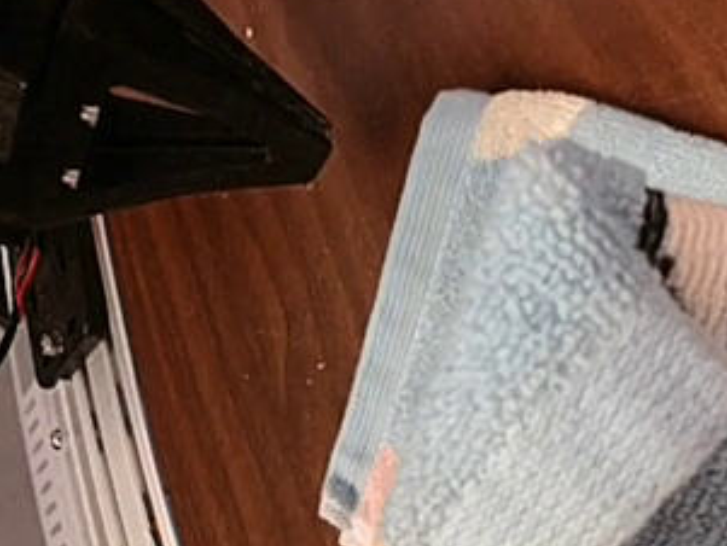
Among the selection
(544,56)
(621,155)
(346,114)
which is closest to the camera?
(621,155)

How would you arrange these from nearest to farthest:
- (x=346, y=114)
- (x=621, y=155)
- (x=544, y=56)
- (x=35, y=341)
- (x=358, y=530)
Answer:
(x=621, y=155) < (x=544, y=56) < (x=358, y=530) < (x=346, y=114) < (x=35, y=341)

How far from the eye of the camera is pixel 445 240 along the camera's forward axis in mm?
196

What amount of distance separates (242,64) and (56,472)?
0.879 feet

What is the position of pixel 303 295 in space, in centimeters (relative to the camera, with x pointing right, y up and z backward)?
(-1.8, -0.7, -25.0)

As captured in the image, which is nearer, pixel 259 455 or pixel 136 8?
pixel 136 8

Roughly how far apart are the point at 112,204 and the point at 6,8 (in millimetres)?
62

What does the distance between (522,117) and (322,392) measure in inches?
4.08

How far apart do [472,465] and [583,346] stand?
1.8cm

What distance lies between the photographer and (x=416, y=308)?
0.20 metres

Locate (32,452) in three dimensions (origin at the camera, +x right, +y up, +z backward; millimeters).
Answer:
(-176, -95, -405)

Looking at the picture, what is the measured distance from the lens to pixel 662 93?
16.7 cm

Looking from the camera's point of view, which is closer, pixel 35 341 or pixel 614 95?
pixel 614 95

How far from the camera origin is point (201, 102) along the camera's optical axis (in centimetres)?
18.2

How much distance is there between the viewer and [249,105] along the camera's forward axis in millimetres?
188

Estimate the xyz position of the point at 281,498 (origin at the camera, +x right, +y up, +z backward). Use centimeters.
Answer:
(-2.6, -7.1, -25.2)

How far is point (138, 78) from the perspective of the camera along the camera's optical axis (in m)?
0.17

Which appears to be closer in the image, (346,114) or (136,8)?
(136,8)

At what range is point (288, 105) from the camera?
0.20 meters

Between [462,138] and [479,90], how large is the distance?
19 millimetres

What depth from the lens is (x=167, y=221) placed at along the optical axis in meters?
0.32

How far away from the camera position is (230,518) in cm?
27.3

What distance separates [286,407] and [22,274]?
0.661ft
